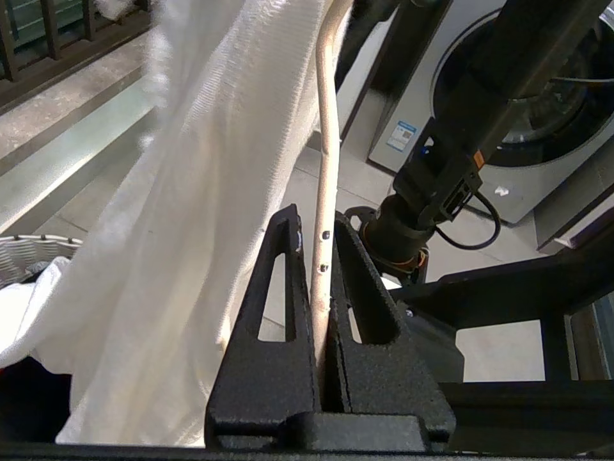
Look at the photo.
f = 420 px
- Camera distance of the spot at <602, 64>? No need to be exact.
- Around 112 centimetres.
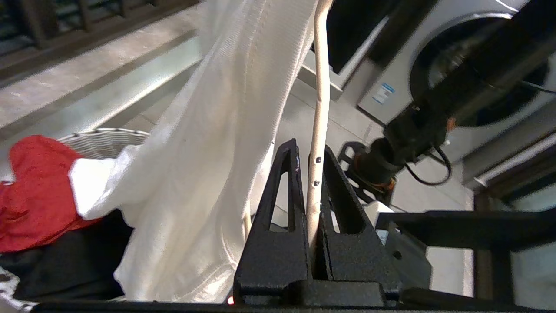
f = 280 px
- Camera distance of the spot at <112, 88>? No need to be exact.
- Around 90 centimetres.
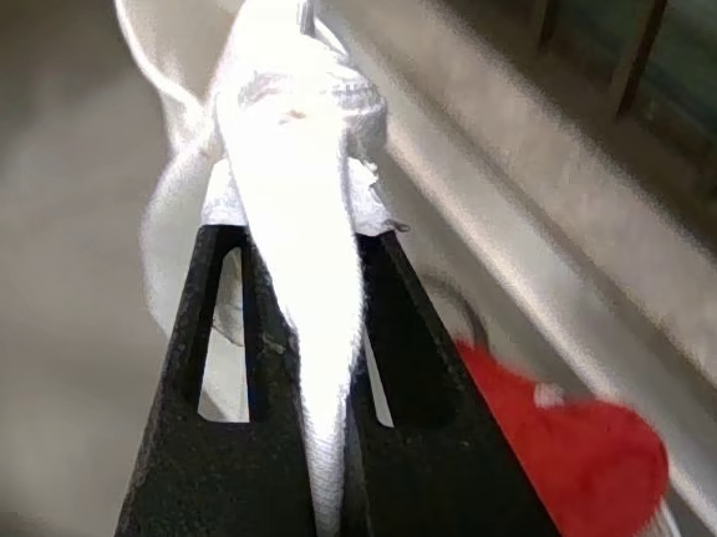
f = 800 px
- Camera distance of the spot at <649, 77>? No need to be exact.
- Around 86 centimetres.
